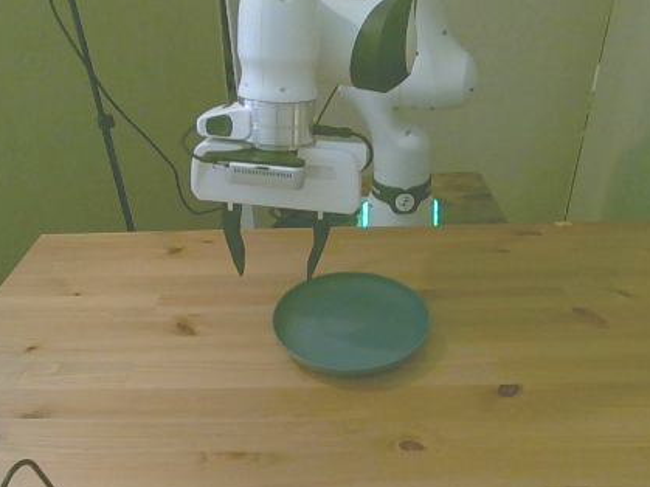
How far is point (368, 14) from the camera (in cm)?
64.9
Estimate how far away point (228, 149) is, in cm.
67.8
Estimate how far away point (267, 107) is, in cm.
63.1
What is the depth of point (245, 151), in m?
0.681
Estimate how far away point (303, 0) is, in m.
0.594
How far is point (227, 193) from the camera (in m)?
0.711
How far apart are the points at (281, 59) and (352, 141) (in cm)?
12.1
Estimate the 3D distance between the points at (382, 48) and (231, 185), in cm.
22.4
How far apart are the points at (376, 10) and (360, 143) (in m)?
0.140
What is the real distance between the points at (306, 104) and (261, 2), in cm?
10.9
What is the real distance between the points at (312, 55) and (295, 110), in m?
0.058
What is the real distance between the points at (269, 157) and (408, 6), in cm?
22.3
